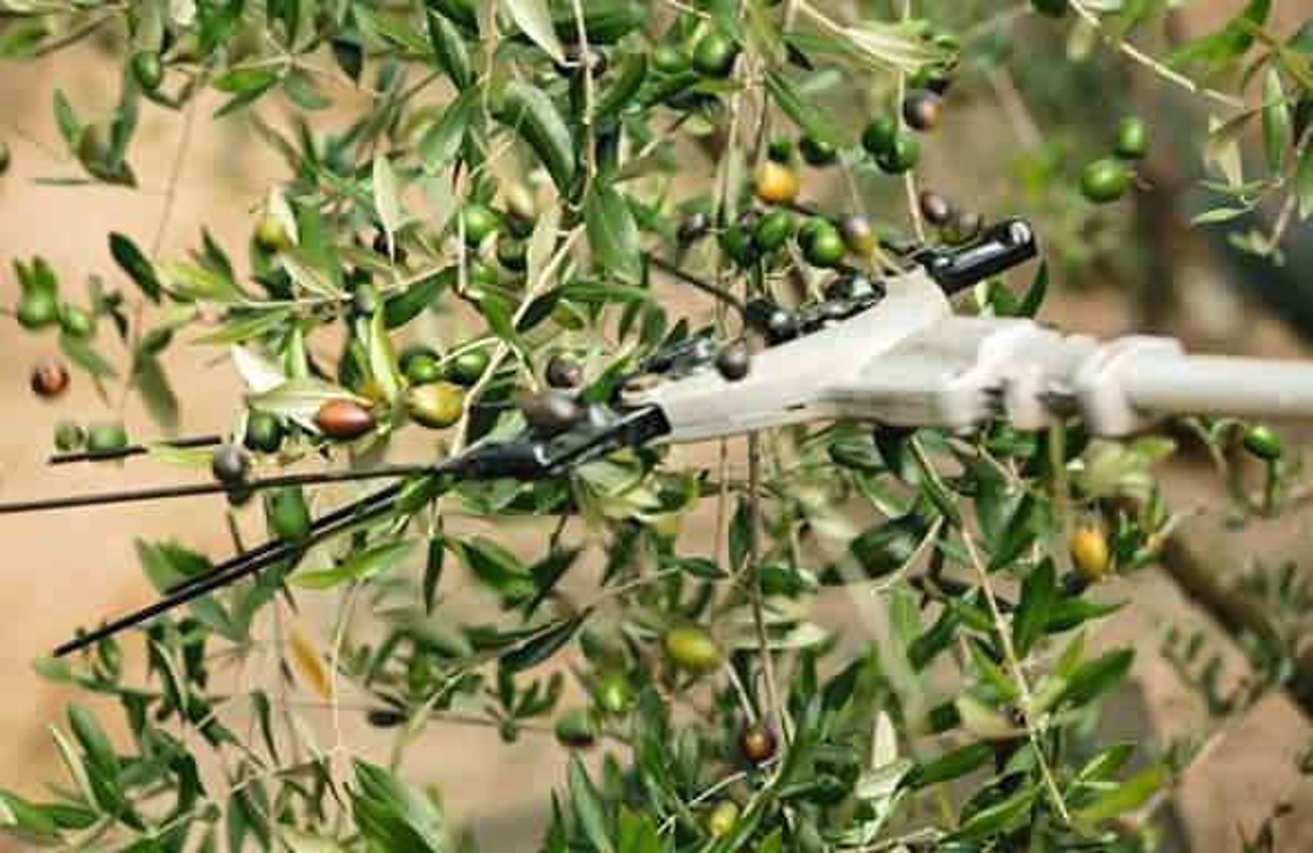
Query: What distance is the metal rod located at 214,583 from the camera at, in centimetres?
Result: 125.4
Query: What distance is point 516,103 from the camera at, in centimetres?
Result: 139.5
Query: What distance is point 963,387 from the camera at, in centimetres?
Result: 108.8
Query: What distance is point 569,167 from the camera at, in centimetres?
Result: 139.4
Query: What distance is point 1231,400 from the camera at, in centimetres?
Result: 102.6
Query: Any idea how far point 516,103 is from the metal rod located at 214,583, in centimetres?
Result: 27.3
